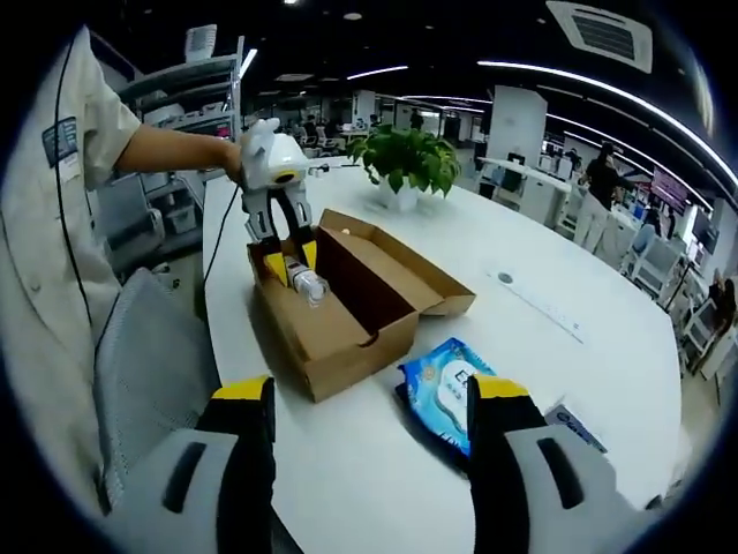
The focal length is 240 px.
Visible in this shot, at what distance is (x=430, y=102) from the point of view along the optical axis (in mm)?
5091

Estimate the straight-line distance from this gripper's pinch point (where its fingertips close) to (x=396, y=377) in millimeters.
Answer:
204

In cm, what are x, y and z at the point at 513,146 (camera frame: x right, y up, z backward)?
(312.1, 276.0, -409.7)

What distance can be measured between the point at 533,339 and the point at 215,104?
3846 millimetres

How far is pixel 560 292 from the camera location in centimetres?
47.6

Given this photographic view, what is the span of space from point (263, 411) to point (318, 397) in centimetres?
21.2

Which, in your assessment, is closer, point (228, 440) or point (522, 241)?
point (228, 440)

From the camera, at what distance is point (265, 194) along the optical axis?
0.900 feet

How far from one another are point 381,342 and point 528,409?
0.709 ft

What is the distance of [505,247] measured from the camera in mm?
645

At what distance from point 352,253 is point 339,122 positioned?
259.14 inches

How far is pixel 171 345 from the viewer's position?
0.255m

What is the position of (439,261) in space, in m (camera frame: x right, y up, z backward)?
(0.165, 0.027, -0.561)

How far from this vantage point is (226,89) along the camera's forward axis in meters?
2.141

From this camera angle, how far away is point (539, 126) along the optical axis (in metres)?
3.577

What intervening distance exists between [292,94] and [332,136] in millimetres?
1736

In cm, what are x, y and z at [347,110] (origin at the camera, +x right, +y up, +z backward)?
(-61.0, 437.3, -547.8)

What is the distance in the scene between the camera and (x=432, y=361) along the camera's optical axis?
0.935 feet

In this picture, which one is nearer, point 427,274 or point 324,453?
point 324,453

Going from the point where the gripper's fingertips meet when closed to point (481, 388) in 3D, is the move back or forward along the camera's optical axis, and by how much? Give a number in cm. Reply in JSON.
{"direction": "back", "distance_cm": 4.2}

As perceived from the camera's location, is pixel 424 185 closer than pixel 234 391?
No

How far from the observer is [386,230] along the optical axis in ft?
2.239

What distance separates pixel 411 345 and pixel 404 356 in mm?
26

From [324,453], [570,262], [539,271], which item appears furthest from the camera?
[570,262]

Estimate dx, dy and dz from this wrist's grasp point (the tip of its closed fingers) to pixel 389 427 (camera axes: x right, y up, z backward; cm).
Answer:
(1.1, -13.1, -12.3)

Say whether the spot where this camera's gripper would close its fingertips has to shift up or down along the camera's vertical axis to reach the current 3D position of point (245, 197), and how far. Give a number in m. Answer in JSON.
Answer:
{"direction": "up", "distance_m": 0.147}

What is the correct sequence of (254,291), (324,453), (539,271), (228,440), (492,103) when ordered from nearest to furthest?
(228,440), (324,453), (254,291), (539,271), (492,103)
